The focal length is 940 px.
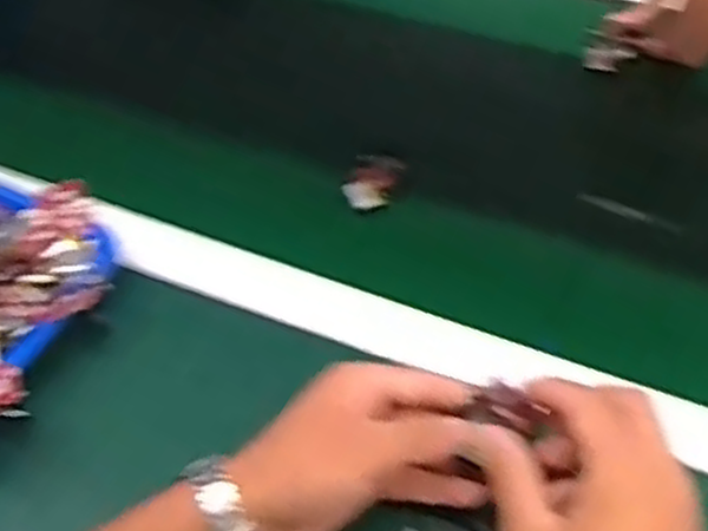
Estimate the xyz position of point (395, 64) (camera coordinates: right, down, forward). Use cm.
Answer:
(5.2, -24.9, 113.3)

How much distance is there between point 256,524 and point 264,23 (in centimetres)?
70.0

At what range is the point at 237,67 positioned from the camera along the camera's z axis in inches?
41.25

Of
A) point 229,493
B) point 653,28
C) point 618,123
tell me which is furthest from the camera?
point 618,123

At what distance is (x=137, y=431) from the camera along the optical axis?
592mm

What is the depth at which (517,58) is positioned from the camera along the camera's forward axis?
1187 mm

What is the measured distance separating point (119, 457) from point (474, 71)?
2.474 feet

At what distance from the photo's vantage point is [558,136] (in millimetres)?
1259

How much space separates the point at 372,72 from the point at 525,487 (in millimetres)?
762

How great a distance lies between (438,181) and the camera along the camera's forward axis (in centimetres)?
124.6

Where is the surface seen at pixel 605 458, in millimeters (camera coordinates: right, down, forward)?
(109, 81, 425)

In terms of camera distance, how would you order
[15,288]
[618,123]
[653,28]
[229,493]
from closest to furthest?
[229,493] < [15,288] < [653,28] < [618,123]

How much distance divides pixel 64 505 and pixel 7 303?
122 mm

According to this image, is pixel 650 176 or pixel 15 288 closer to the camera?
pixel 15 288

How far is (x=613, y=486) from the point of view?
420mm

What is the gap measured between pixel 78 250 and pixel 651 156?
0.89 m

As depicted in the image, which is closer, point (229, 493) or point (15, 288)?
point (229, 493)

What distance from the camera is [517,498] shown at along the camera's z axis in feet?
1.45

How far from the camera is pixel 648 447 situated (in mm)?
429

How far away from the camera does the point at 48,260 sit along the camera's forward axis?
58.9 centimetres

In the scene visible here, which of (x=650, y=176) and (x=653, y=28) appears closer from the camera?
(x=653, y=28)

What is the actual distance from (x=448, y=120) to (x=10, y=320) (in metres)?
0.76

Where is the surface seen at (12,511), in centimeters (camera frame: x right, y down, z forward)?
(-19.2, 13.5, 54.7)
